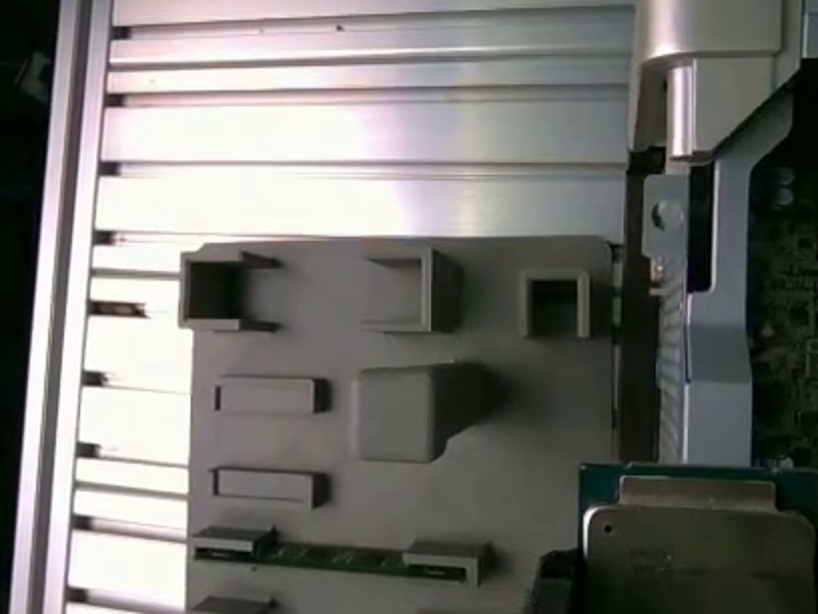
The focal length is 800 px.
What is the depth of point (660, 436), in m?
0.307
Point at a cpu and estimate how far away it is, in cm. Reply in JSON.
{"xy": [704, 596], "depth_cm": 15.8}
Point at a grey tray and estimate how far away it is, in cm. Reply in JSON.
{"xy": [389, 448], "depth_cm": 24.7}
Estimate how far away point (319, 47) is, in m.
0.406
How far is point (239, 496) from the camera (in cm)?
38.1
